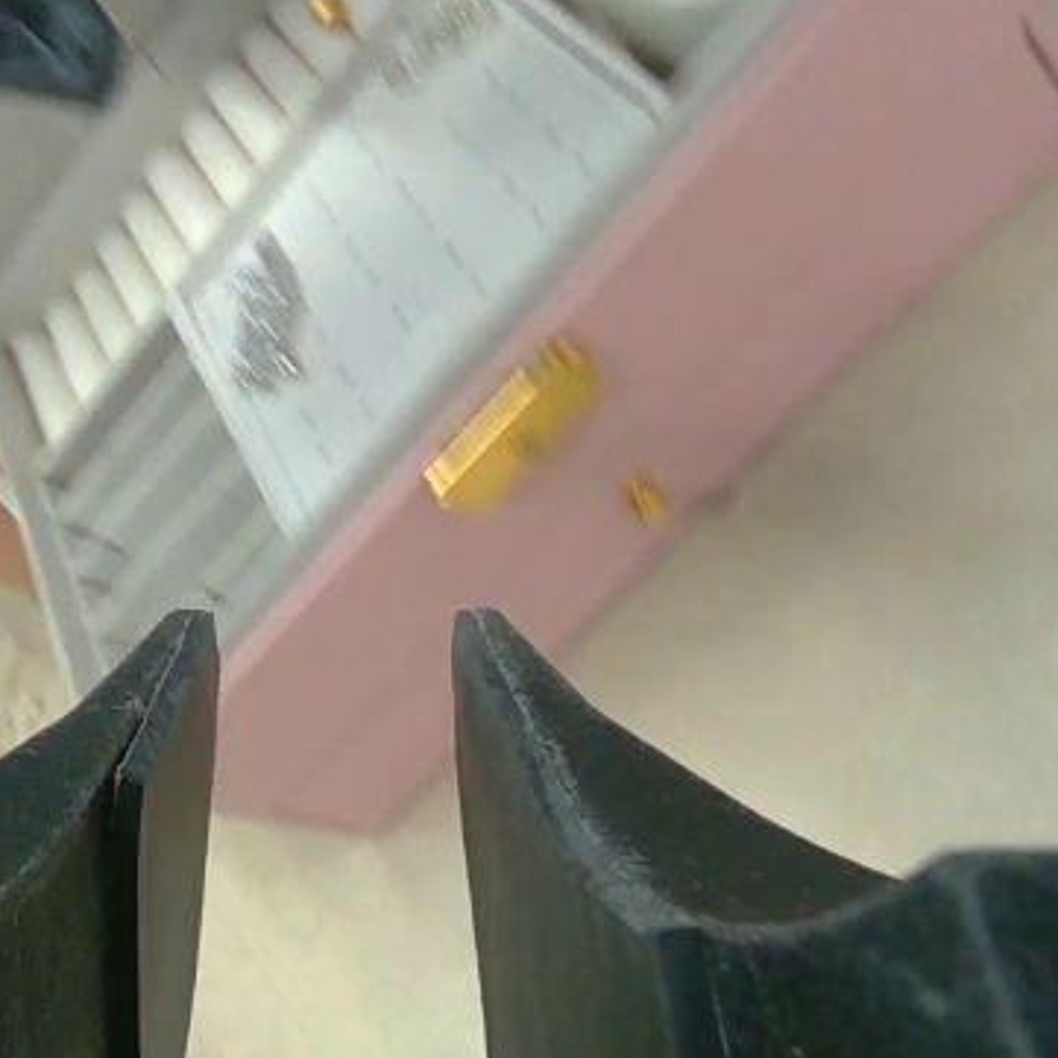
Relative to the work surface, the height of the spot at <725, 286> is 49 millimetres.
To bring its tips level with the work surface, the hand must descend 139 millimetres.
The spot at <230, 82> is 69 millimetres above the work surface.
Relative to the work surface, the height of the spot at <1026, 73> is 26 millimetres.
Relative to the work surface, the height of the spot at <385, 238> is 77 millimetres.
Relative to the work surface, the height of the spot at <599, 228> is 81 millimetres.
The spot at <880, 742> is 0 millimetres above the work surface.
